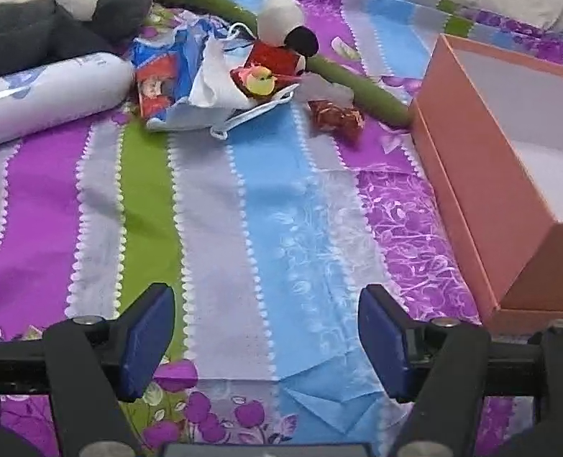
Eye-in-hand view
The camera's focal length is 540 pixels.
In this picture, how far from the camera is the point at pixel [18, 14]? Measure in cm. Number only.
46

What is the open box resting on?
The striped floral sheet.

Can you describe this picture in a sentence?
A gripper's two dark fingers reach over a colorful striped, floral sheet, with a bag, some wrapped items, soft toys and an open box further back.

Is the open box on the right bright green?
No, it's pinkish-orange.

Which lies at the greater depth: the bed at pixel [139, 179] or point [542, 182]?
point [542, 182]

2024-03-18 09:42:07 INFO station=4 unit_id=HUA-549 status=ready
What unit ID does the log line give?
The unit ID in the log line is HUA-549.

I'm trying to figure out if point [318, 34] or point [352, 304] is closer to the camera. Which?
point [352, 304]

